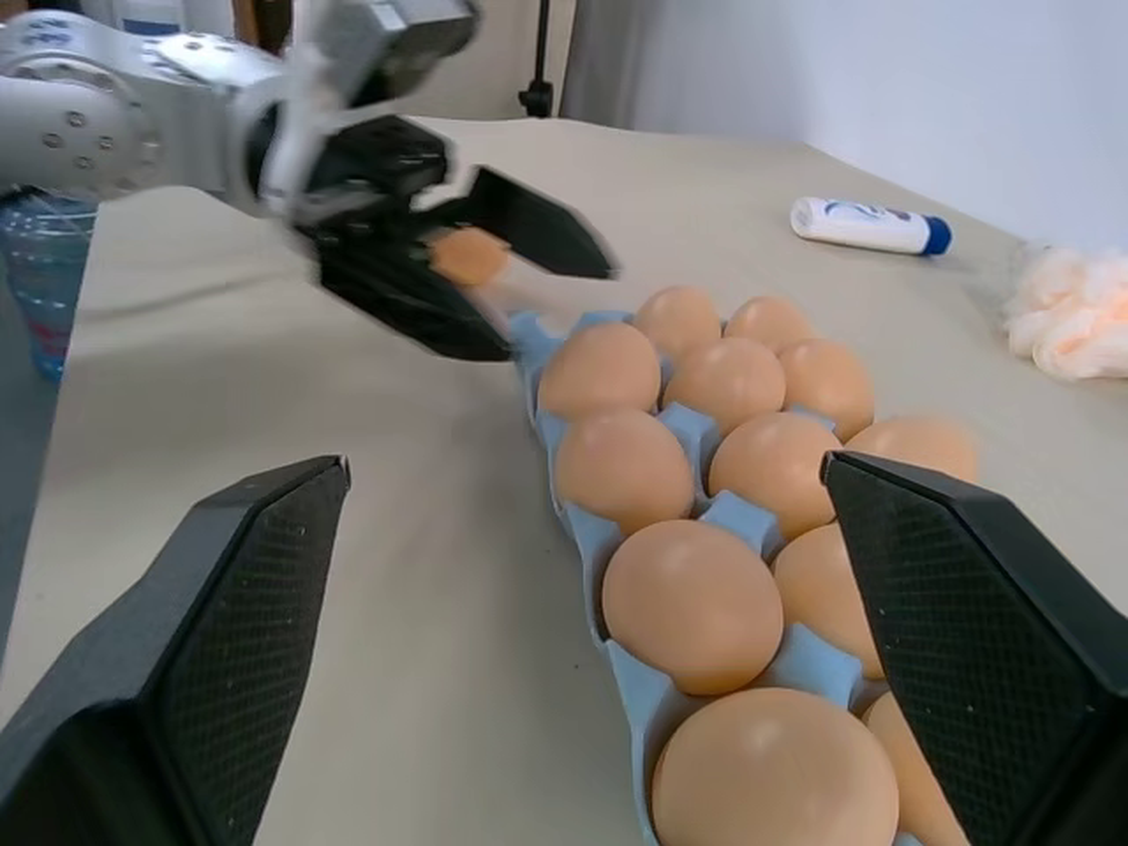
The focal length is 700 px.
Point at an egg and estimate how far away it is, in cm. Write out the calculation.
Location: (691, 600)
Endpoints: (619, 548), (771, 659)
Size in pixels = sqrt((771 - 619)**2 + (659 - 548)**2) = 188 px
Actual size ~ 4.6 cm
Distance = focal length * actual size / size in pixels = 700 * 4.6 / 188 = 17.1 cm
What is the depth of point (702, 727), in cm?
15.1
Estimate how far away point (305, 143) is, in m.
0.243
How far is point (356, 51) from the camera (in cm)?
20.8
